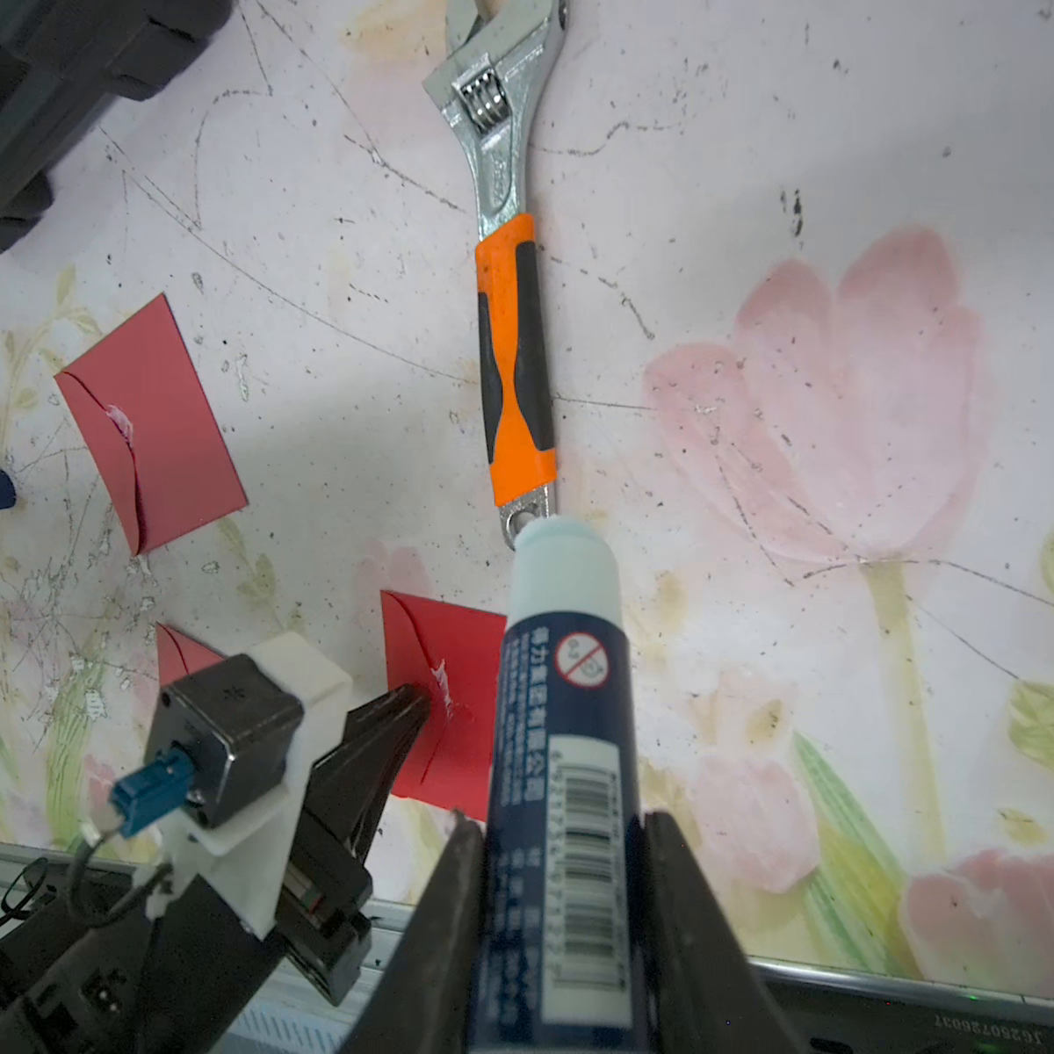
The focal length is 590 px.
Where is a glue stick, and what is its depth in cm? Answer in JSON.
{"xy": [559, 968], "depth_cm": 6.7}
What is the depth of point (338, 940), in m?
0.208
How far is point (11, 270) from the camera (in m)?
0.349
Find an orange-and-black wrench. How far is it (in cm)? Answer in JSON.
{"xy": [488, 78], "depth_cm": 20.5}
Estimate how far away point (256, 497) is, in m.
0.313
